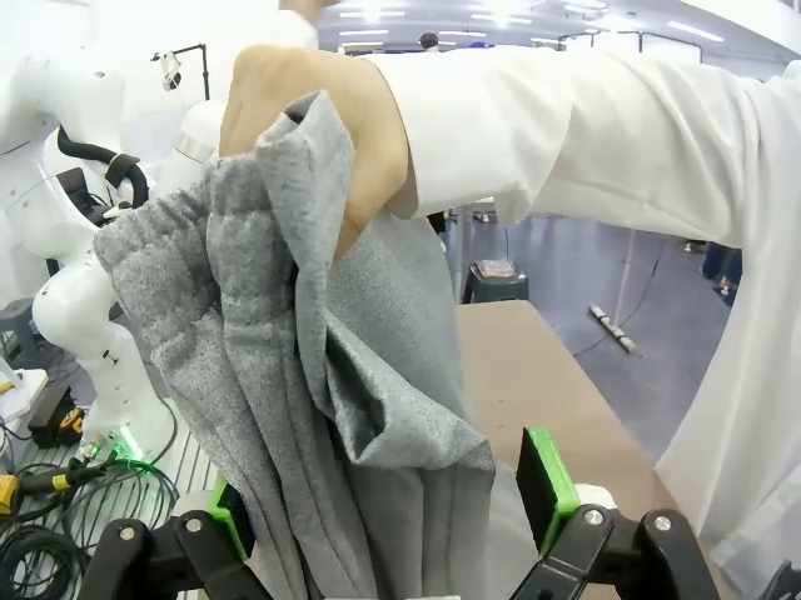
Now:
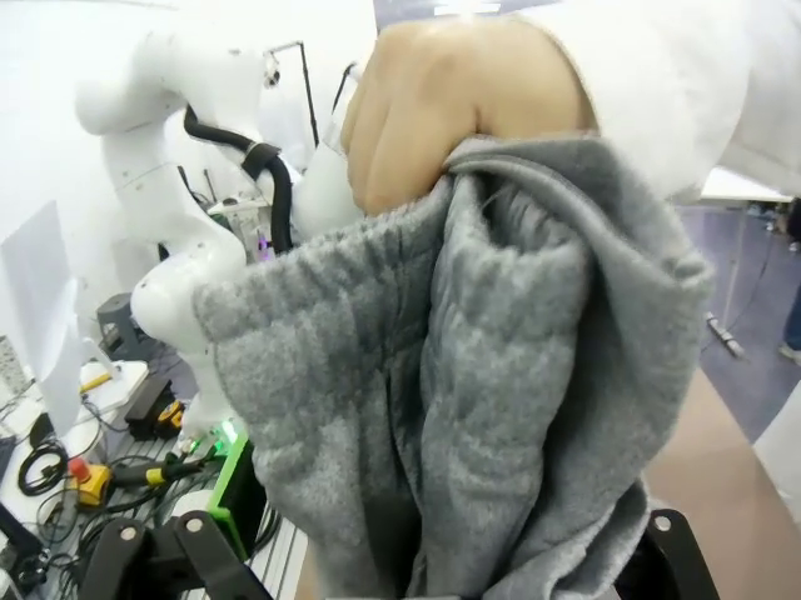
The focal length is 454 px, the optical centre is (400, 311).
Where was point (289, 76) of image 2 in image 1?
[189, 79]
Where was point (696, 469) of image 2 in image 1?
[574, 456]
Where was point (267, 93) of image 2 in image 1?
[166, 96]
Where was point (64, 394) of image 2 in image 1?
out of view
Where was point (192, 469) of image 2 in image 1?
[95, 473]
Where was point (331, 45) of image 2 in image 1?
[234, 46]
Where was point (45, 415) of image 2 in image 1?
out of view
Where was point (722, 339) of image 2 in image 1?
[615, 335]
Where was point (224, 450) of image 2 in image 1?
[124, 454]
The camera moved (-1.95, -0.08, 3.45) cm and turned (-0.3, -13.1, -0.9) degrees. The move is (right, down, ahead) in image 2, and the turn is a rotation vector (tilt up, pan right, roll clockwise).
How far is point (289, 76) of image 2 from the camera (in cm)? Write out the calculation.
In image 1: (189, 79)
Lens distortion: too large to triangulate
Depth ≈ 232.1 cm
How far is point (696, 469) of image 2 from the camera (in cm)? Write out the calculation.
In image 1: (574, 456)
Lens distortion: too large to triangulate
Depth ≈ 47.0 cm
